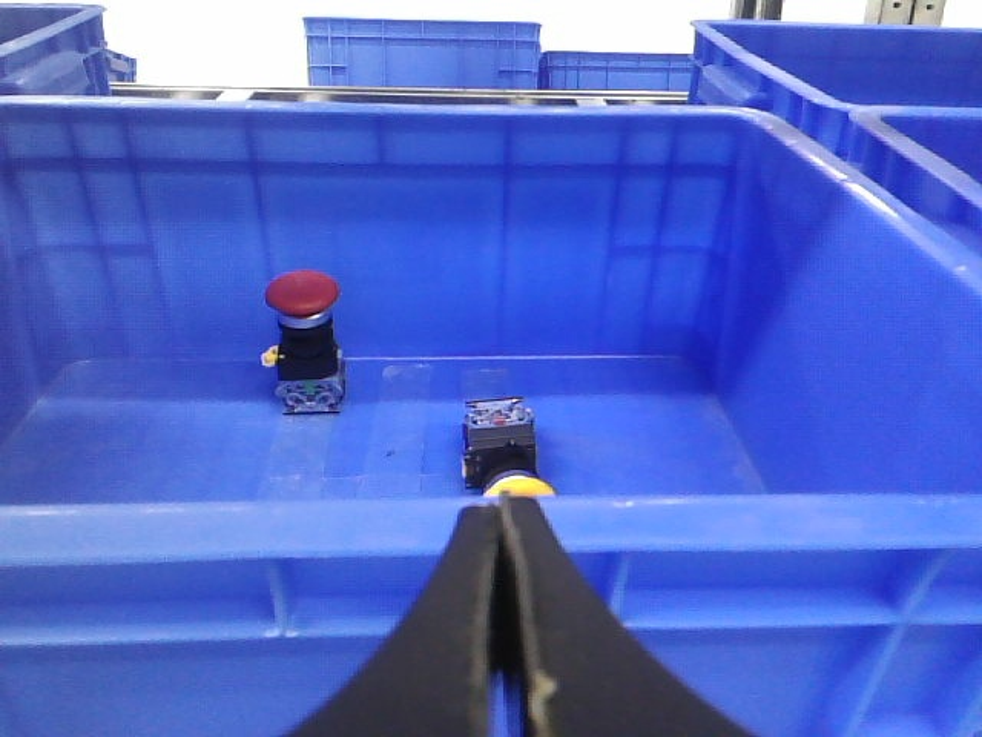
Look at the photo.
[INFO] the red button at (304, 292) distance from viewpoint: 37.4 centimetres
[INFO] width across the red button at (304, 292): 3.5 centimetres
